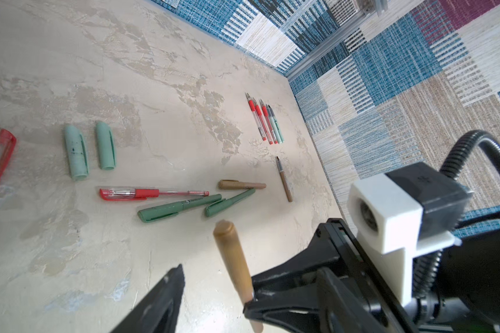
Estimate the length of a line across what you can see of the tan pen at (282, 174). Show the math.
Physical size ≈ 12.4 cm
Opposite edges: (276, 156), (291, 201)
Apparent size = √((291 − 276)² + (201 − 156)²) = 47 px
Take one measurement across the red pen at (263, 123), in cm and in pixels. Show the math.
Physical size ≈ 13.8 cm
Opposite edges: (253, 98), (272, 144)
Apparent size = √((272 − 253)² + (144 − 98)²) = 50 px
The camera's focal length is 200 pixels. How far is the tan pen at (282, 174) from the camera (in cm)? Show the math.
Depth = focal length × physical size ÷ apparent size = 200 × 12.4 ÷ 47 = 52.8 cm
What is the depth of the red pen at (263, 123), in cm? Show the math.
Depth = focal length × physical size ÷ apparent size = 200 × 13.8 ÷ 50 = 55.2 cm
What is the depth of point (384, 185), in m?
0.111
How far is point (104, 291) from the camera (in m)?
0.203
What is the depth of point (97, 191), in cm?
22.8
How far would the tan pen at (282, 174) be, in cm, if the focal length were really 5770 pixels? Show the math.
Depth = focal length × physical size ÷ apparent size = 5770 × 12.4 ÷ 47 = 1522.3 cm
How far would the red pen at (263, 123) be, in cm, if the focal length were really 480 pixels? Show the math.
Depth = focal length × physical size ÷ apparent size = 480 × 13.8 ÷ 50 = 132.5 cm
